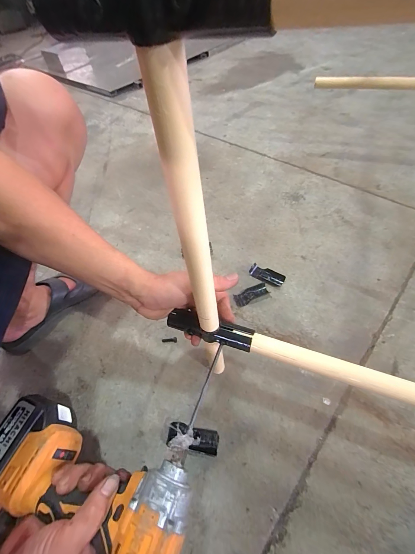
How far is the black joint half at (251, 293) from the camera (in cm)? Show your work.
Edge pixels: (234, 301), (267, 288)
Real size: about 7.9 cm
Apparent size = sqrt((267 - 234)^2 + (301 - 288)^2) = 35 px
Focal length: about 260 px
Depth = focal length * real size / apparent size = 260 * 7.9 / 35 = 58.7 cm
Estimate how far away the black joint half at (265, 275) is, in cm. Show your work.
Edge pixels: (249, 268), (284, 282)
Real size: about 8.7 cm
Apparent size = sqrt((284 - 249)^2 + (282 - 268)^2) = 38 px
Depth = focal length * real size / apparent size = 260 * 8.7 / 38 = 59.5 cm
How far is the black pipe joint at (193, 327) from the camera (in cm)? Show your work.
Edge pixels: (168, 316), (251, 344)
Real size: about 13.2 cm
Apparent size = sqrt((251 - 168)^2 + (344 - 316)^2) = 88 px
Depth = focal length * real size / apparent size = 260 * 13.2 / 88 = 39.0 cm
